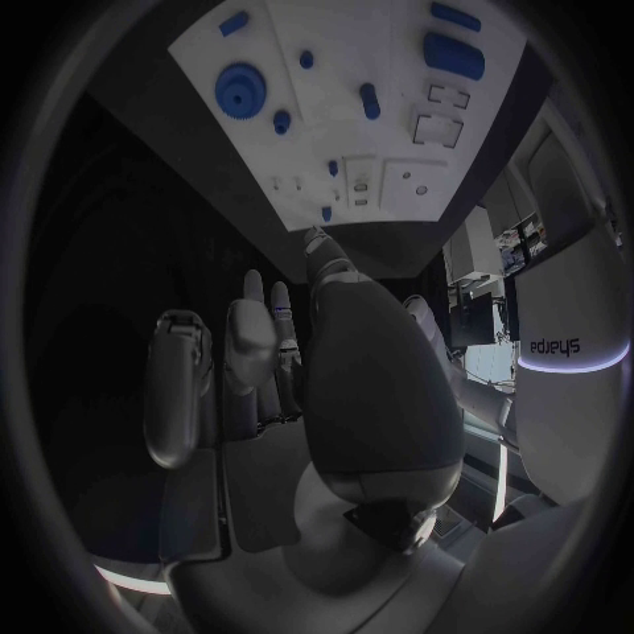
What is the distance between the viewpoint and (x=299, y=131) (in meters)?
0.197

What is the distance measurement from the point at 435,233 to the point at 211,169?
53.4 cm

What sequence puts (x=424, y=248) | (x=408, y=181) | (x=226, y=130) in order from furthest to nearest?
1. (x=424, y=248)
2. (x=408, y=181)
3. (x=226, y=130)

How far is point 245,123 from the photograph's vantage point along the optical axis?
177 millimetres

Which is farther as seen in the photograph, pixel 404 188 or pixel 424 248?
pixel 424 248

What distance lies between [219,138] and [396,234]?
43.8 cm

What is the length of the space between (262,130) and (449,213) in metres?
0.412

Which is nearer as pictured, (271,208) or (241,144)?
(241,144)

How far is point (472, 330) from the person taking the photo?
47.95 inches

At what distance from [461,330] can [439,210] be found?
1552 millimetres

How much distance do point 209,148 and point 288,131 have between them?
0.128 metres

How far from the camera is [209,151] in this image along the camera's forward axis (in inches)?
8.16

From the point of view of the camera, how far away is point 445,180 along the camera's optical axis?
0.232 metres

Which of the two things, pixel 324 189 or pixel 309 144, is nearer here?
pixel 309 144

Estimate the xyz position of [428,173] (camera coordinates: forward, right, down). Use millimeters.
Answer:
(229, 198, -194)

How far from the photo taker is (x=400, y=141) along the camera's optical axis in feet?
0.646

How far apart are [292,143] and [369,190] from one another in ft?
0.512

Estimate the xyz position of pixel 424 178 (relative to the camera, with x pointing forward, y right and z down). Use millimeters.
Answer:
(241, 197, -193)

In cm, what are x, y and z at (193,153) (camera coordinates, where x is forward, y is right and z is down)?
(20.3, -19.4, -21.0)

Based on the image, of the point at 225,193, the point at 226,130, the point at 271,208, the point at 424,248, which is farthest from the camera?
the point at 424,248

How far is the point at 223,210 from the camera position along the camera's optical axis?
342mm

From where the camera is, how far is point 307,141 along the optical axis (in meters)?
0.213

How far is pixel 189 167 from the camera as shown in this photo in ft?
0.730
